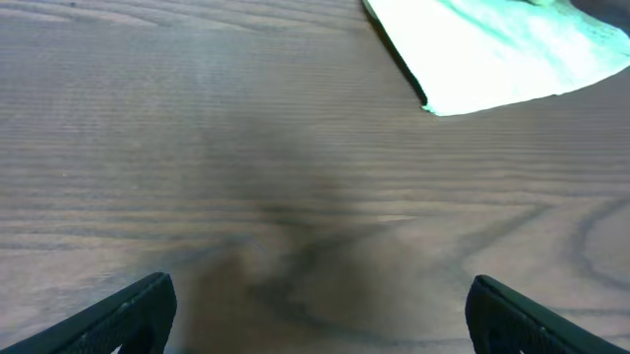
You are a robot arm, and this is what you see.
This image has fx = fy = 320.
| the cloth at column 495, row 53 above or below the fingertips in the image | above |
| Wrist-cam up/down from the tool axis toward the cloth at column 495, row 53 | up |
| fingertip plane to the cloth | 26.6 cm |
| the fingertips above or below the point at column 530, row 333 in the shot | above |
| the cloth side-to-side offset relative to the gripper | right: 17.6 cm |
